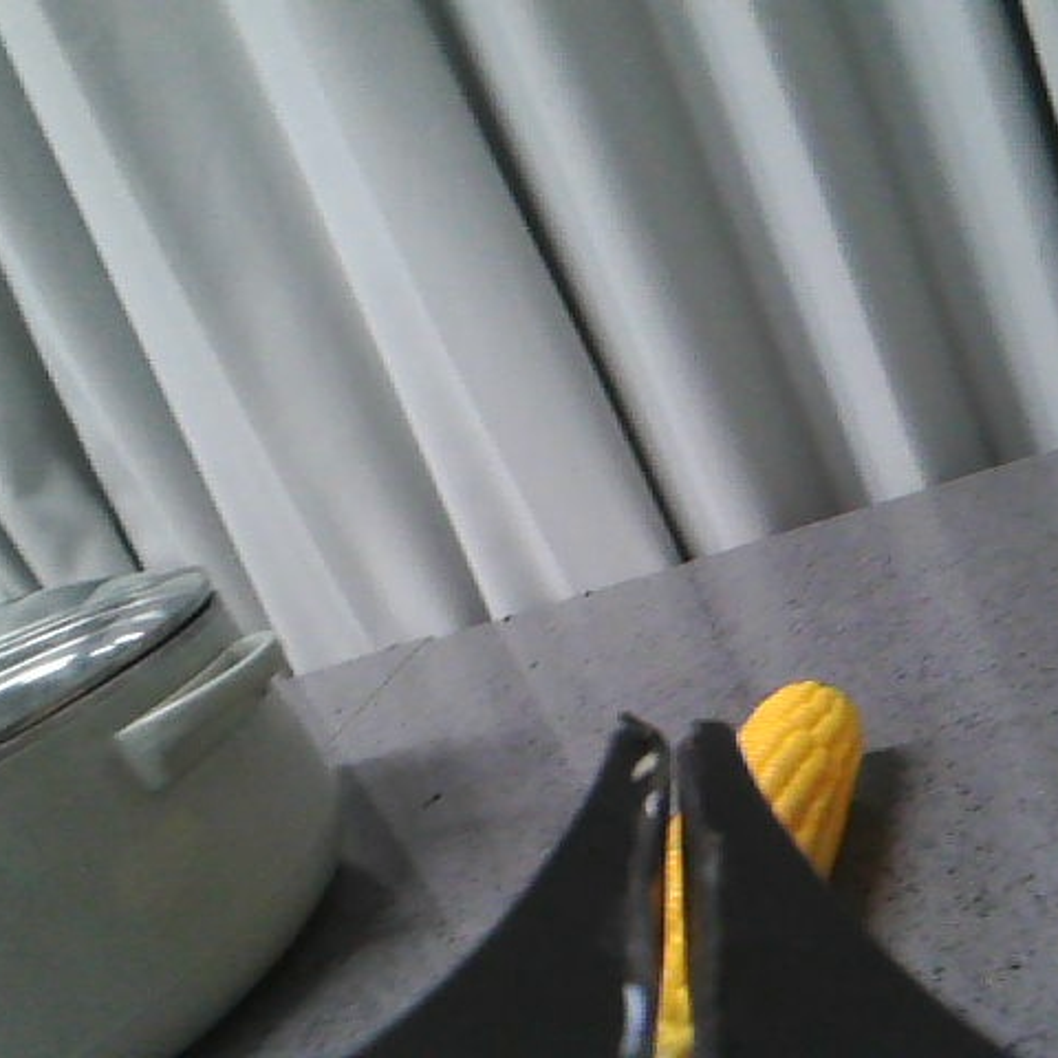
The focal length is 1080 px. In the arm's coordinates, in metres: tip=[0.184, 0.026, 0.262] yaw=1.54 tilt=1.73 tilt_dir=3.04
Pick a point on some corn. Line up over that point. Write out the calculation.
Corn: pixel (803, 743)
Spot straight below the gripper: below the image
Error right in the image ≈ 0.007 m
Error up in the image ≈ 0.221 m
Image right, in the arm's axes = (cos(yaw), sin(yaw)) = (cos(1.54), sin(1.54)) = (0.031, 1.000)
Image up, in the arm's axes = (-sin(yaw), cos(yaw)) = (-1.000, 0.031)
Move = error right * image right + error up * image up = 0.007 * (0.031, 1.000) + 0.221 * (-1.000, 0.031) = (-0.221, 0.014) m
New position = tip + move = (0.184, 0.026) + (-0.221, 0.014) = (-0.037, 0.040) m
Distance to move = sqrt((-0.221)^2 + 0.014^2) = 0.221 m
Lined up before moving (within 0.02 m)? 0.221 >= 0.02, so no
